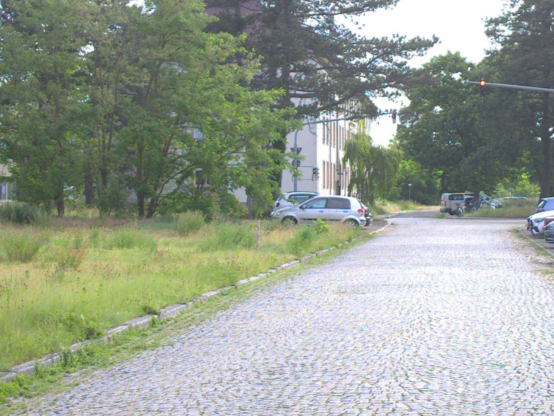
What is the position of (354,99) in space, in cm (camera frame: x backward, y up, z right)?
(-7568, 567, 407)

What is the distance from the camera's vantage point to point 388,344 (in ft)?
46.9

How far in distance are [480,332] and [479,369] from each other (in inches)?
133

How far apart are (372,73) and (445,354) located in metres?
65.8

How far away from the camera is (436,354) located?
1299 cm

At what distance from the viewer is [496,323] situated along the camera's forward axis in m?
16.3

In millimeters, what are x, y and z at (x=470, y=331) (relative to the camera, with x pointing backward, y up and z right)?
(-15236, -1309, 2064)

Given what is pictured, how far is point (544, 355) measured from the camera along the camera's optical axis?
42.4 feet

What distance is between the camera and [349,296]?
21.0 m

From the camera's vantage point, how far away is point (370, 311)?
18.6 meters

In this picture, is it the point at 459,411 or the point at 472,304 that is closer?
the point at 459,411

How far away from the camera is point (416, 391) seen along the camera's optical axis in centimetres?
1059

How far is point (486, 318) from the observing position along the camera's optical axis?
663 inches

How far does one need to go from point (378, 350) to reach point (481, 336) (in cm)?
165

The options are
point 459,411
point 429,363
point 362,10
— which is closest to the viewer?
point 459,411

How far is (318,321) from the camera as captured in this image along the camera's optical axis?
17.0 metres

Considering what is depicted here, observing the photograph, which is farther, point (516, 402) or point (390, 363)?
point (390, 363)

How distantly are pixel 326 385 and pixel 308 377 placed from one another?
0.55m

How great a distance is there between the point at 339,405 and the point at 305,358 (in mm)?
3099

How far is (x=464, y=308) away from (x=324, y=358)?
18.3 feet

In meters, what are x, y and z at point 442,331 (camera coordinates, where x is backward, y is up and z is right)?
(-15.19, -1.30, 1.75)

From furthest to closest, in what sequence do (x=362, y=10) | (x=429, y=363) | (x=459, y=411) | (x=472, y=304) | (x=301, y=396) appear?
(x=362, y=10)
(x=472, y=304)
(x=429, y=363)
(x=301, y=396)
(x=459, y=411)

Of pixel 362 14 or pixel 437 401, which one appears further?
pixel 362 14
